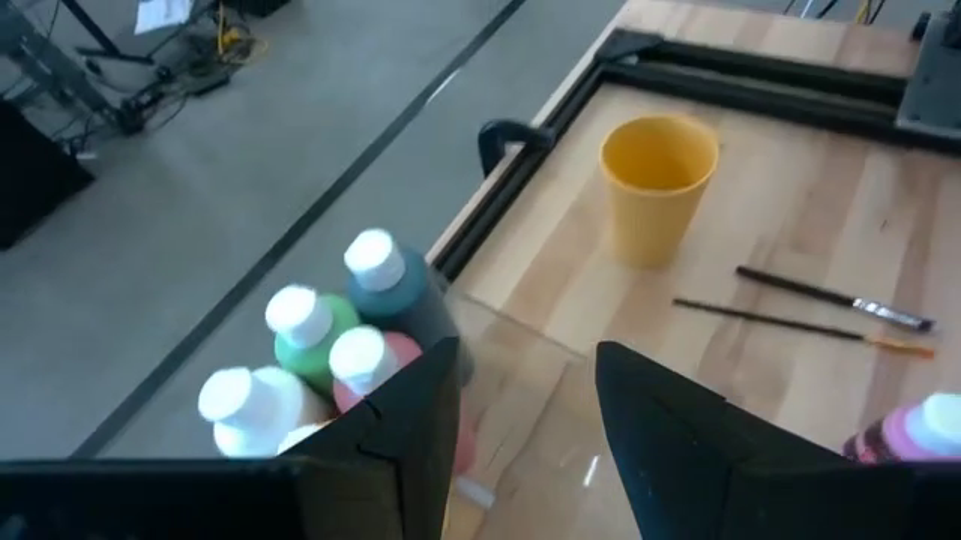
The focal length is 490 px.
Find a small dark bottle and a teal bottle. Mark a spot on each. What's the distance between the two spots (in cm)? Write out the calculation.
Small dark bottle: at (395, 294), depth ~ 27.4 cm
Teal bottle: at (308, 317), depth ~ 24.5 cm
Offset in the image plane ~ 4.0 cm
Depth offset = 27.4 - 24.5 = 2.9 cm
Straight-line distance = sqrt(offset in the image plane**2 + depth offset**2) = sqrt(4.0**2 + 2.9**2) = 4.9 cm
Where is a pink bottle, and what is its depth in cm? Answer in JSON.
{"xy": [916, 435], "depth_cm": 23.7}
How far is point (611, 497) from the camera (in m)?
0.323
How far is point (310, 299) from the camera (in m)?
0.249
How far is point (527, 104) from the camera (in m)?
1.893
